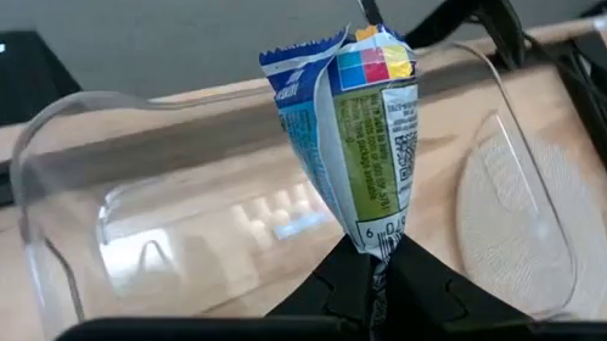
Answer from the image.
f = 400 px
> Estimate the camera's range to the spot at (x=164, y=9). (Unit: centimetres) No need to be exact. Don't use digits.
One hundred twenty-two centimetres.
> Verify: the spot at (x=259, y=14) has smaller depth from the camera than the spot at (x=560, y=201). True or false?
False.
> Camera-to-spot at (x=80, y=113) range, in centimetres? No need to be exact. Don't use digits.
Twenty-five centimetres.
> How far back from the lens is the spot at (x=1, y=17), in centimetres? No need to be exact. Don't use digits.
One hundred six centimetres.
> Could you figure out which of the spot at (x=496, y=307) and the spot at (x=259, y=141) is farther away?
The spot at (x=259, y=141).
